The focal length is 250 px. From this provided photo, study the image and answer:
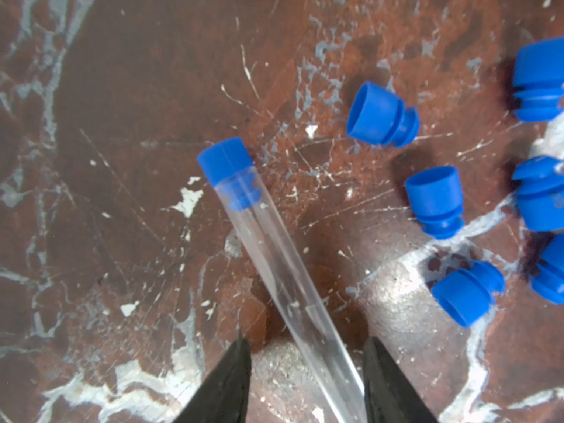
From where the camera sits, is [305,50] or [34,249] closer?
[305,50]

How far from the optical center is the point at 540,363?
0.089 meters

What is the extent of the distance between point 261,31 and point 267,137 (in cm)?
3.3

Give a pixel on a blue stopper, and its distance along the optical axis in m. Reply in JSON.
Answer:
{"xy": [225, 159], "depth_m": 0.080}

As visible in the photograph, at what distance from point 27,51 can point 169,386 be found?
130 millimetres

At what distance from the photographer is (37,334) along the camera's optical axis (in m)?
0.115

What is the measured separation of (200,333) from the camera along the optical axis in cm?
10.6

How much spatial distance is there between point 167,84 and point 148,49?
12mm

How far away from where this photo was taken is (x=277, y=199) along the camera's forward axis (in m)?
0.093

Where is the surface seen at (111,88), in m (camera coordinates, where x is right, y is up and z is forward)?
(-0.060, 0.041, 0.095)

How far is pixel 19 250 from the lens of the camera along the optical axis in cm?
11.0

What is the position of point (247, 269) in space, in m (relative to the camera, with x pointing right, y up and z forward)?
(-0.013, -0.021, 0.099)

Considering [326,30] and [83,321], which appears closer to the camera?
[326,30]

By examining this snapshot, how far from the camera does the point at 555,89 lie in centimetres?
6.4

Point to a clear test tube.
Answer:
[282, 266]

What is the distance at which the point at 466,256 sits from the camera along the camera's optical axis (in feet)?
0.284

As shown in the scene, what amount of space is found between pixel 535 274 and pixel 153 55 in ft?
0.513

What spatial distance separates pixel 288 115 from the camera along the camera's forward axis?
3.46 inches
